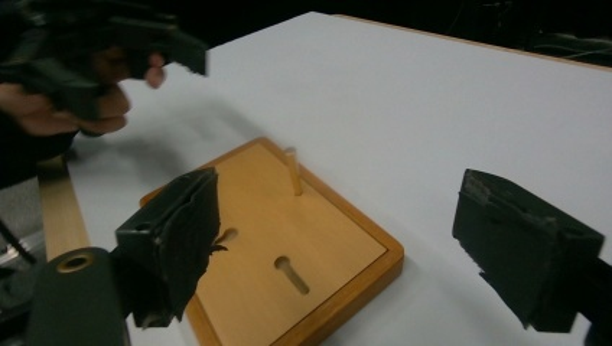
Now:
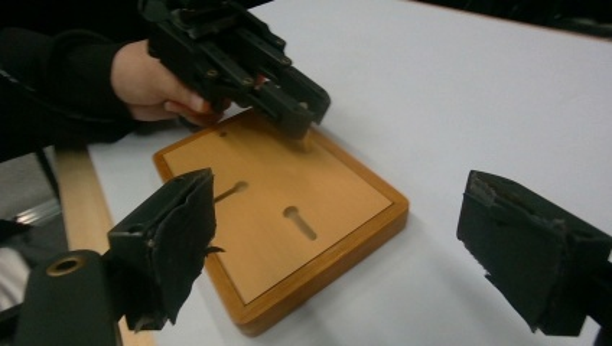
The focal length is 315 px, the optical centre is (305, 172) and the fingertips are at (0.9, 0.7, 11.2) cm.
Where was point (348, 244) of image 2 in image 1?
[342, 298]
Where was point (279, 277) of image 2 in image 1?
[271, 339]
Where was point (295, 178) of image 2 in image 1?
[285, 224]
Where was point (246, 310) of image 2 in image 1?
out of view
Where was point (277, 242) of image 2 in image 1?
[268, 298]
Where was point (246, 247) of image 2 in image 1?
[236, 304]
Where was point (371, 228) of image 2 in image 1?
[366, 279]
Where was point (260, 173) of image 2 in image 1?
[250, 219]
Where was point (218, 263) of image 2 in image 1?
[206, 322]
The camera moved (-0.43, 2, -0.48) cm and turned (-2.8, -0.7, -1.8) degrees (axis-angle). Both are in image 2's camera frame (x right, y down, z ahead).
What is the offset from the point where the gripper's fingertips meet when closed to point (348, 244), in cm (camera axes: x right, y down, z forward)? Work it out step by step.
Same point in image 1: (342, 298)
Lens distortion: small
Without the rotation = (342, 298) rotated by (2.8, 0.7, 1.8) degrees = (342, 282)
Shift in y = 282 − 244 = 38 px
Pixels from centre = 282 − 172 = 110 px
Depth = (focal length × move down − pixels from centre × move ahead) / shift = (315 × 2 − 110 × (-0.48)) / 38 = (630 − (-52.8)) / 38 = 682.8 / 38 = 18.0 cm
Right of the camera = (x − centre x) × depth / focal length = (348 − 305) × 18.0 / 315 = 2.5 cm
Down from the camera = (y − centre y) × depth / focal length = (244 − 172) × 18.0 / 315 = 4.1 cm
Offset = (right, down, depth) − fingertips = (2.5, 4.1, 18.0) − (0.9, 0.7, 11.2) = (1.6, 3.4, 6.8) cm
Would closing now pinch that exact spot? no
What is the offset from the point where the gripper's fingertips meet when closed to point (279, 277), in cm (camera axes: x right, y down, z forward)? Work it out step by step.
Same point in image 1: (271, 339)
Lens distortion: small
Without the rotation = (271, 339) rotated by (2.8, 0.7, 1.8) degrees = (271, 319)
Shift in y = 319 − 277 = 42 px
Pixels from centre = 319 − 172 = 147 px
Depth = (focal length × move down − pixels from centre × move ahead) / shift = (315 × 2 − 147 × (-0.48)) / 42 = (630 − (-70.56)) / 42 = 700.56 / 42 = 16.7 cm
Right of the camera = (x − centre x) × depth / focal length = (279 − 305) × 16.7 / 315 = -1.4 cm
Down from the camera = (y − centre y) × depth / focal length = (277 − 172) × 16.7 / 315 = 5.6 cm
Offset = (right, down, depth) − fingertips = (-1.4, 5.6, 16.7) − (0.9, 0.7, 11.2) = (-2.3, 4.9, 5.5) cm
Would closing now pinch that exact spot? no
